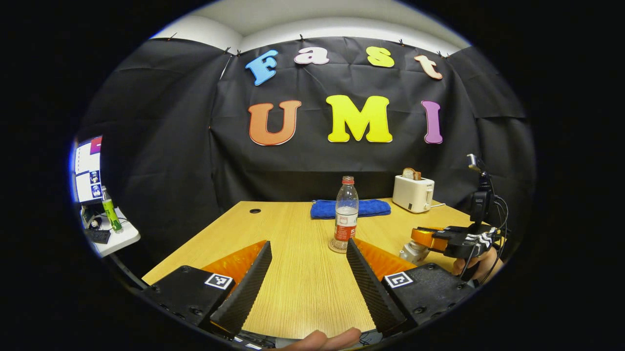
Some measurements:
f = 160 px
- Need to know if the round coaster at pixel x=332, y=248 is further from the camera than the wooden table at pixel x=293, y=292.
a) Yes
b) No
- a
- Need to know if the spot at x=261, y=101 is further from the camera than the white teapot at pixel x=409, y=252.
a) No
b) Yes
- b
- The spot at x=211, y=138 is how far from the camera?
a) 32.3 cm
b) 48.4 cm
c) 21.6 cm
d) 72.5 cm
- d
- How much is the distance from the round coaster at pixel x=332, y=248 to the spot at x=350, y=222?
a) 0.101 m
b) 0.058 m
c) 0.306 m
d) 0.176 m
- a
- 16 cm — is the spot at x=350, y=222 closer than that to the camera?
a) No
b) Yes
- a
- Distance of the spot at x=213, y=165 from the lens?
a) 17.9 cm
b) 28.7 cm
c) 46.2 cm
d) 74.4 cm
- d
